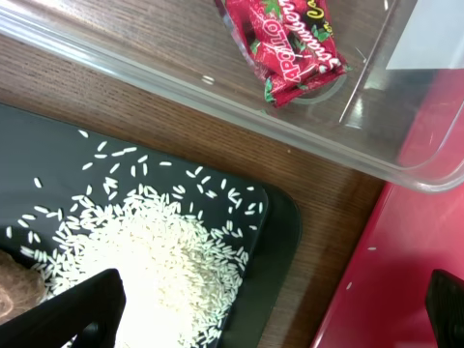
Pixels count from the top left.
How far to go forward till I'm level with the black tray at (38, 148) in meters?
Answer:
0.082 m
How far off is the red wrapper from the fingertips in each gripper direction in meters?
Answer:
Right by 0.002 m / up by 0.069 m / forward by 0.093 m
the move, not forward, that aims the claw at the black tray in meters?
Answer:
Left by 0.126 m / up by 0.013 m
